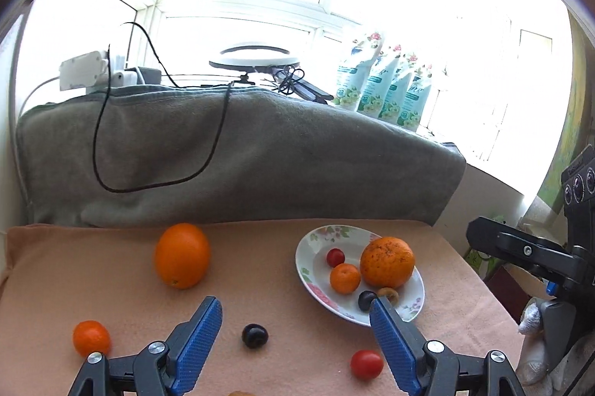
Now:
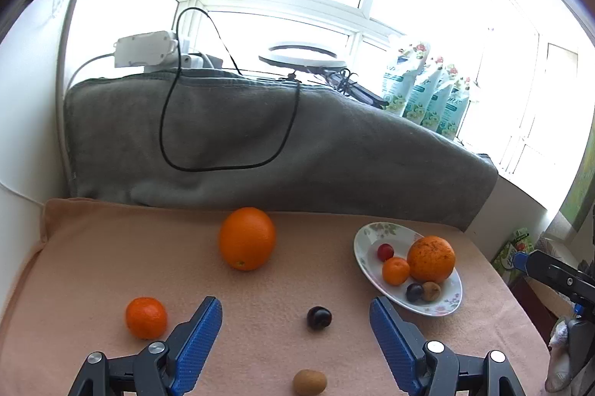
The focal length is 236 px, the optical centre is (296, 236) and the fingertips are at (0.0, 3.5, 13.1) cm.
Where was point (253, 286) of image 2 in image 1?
[190, 304]
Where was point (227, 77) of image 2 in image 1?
[152, 92]
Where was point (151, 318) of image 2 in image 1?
[92, 341]
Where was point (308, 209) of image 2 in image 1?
[250, 218]
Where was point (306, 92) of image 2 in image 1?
[236, 95]
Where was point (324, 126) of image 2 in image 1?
[256, 129]
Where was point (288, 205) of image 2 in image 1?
[227, 215]
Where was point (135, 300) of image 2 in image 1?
[80, 324]
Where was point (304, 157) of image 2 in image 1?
[237, 165]
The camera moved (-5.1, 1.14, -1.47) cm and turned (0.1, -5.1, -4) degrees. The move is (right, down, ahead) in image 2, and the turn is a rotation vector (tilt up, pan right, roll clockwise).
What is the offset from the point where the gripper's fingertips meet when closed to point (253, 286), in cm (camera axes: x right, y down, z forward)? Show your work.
In image 1: (190, 304)
Lens distortion: too large to triangulate
Depth ≈ 24.9 cm
Right of the camera = (x − centre x) × depth / focal length = (253 − 296) × 24.9 / 236 = -4.5 cm
Down from the camera = (y − centre y) × depth / focal length = (286 − 236) × 24.9 / 236 = 5.3 cm
From the fingertips = (right, down, depth) − fingertips = (-4.5, 5.3, 24.9) − (0.0, 3.5, 13.1) = (-4.5, 1.8, 11.8) cm
If I closed now, would that point be between the fingertips? no
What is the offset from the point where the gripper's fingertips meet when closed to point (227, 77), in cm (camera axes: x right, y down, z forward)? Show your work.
In image 1: (152, 92)
Lens distortion: too large to triangulate
Depth ≈ 21.8 cm
Right of the camera ≈ -7.9 cm
Down from the camera ≈ -18.3 cm
From the fingertips = (right, down, depth) − fingertips = (-7.9, -18.3, 21.8) − (0.0, 3.5, 13.1) = (-7.9, -21.8, 8.7) cm
If I closed now, would that point be between the fingertips? no
